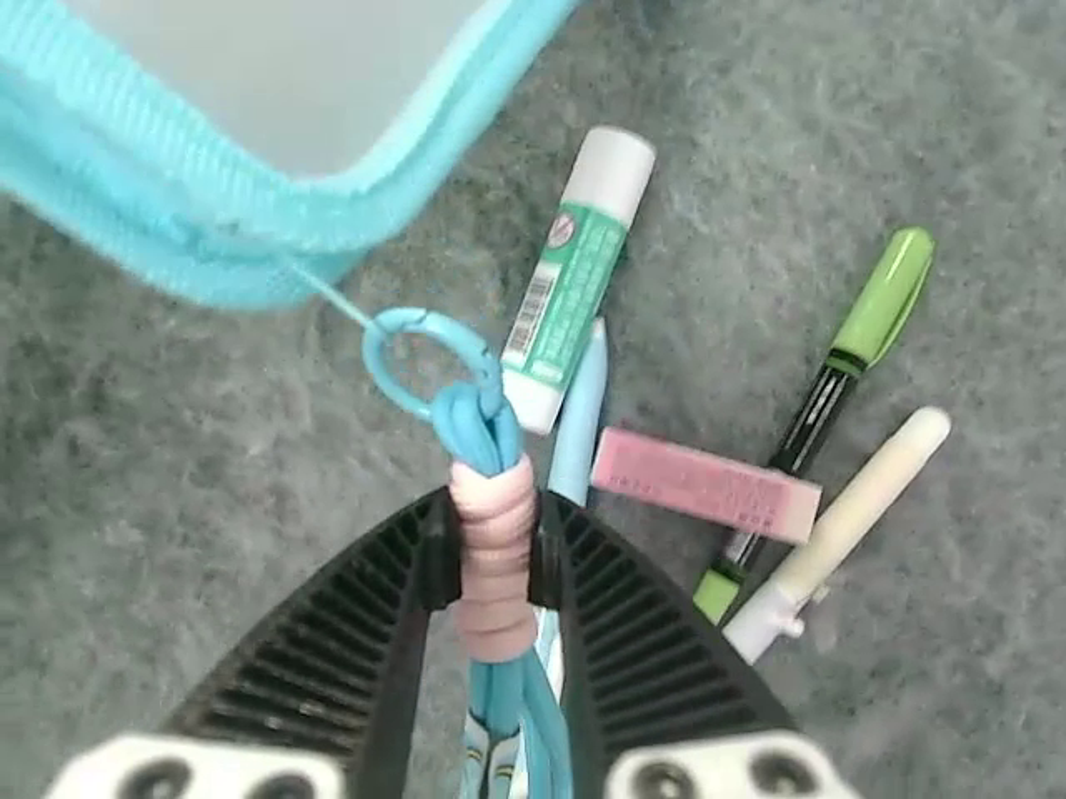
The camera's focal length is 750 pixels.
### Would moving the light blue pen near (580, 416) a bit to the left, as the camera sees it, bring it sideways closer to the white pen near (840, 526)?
no

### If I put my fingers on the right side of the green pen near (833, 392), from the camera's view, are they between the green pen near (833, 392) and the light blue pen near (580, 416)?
no

